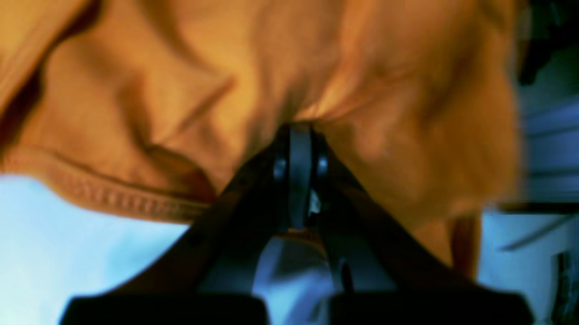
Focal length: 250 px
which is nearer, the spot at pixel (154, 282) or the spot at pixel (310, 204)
the spot at pixel (154, 282)

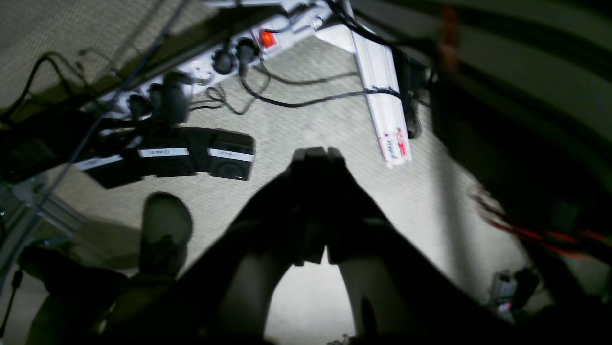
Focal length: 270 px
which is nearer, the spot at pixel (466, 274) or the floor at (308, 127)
the floor at (308, 127)

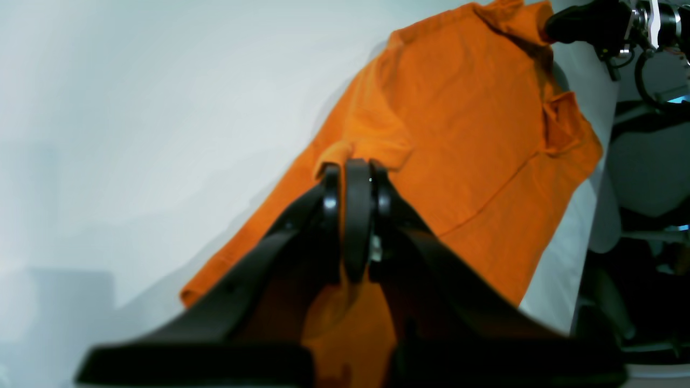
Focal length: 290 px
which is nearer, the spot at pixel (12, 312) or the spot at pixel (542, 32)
the spot at pixel (12, 312)

